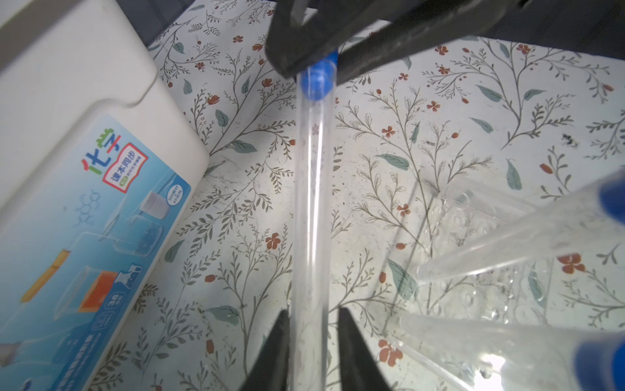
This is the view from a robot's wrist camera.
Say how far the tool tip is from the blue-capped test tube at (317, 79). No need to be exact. 0.09 metres.
